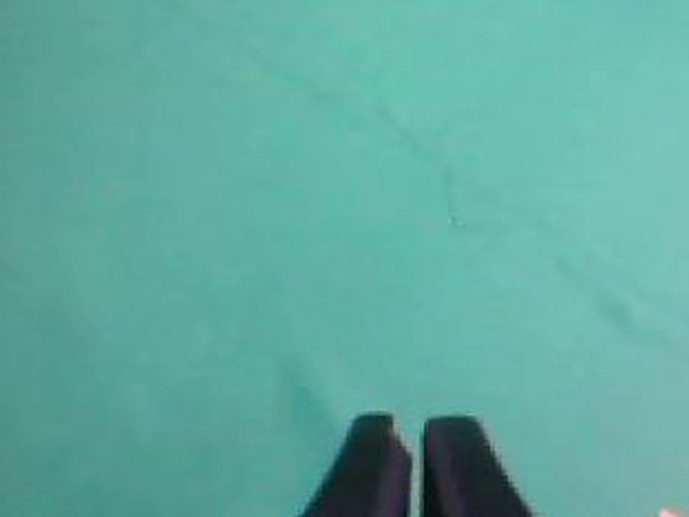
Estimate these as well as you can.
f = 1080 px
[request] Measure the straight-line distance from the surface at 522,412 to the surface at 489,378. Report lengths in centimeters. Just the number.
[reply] 1.9
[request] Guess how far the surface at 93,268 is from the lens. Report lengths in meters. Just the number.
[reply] 0.481
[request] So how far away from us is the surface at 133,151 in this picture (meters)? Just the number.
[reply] 0.507
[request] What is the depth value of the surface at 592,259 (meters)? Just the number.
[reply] 0.464
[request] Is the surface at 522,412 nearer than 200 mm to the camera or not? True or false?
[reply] False
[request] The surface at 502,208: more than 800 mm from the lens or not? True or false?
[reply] False
